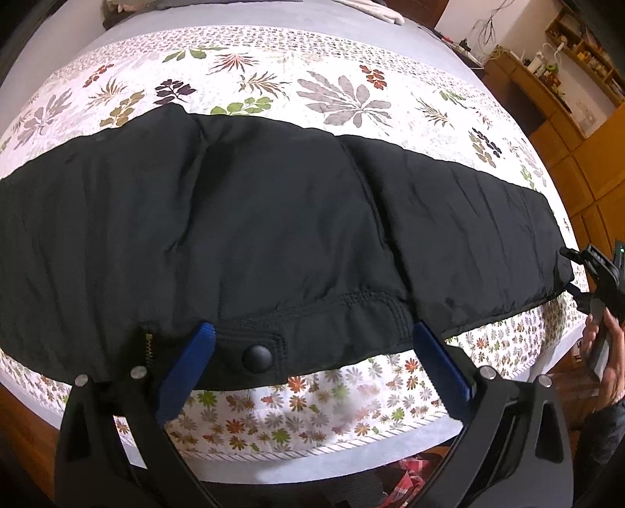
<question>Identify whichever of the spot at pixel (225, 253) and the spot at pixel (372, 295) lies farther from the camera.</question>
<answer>spot at pixel (372, 295)</answer>
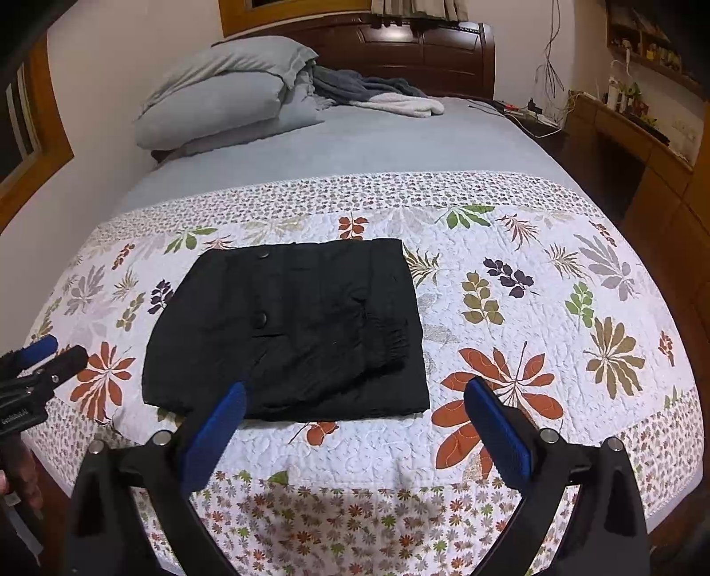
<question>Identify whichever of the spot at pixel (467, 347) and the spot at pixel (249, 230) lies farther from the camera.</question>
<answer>spot at pixel (249, 230)</answer>
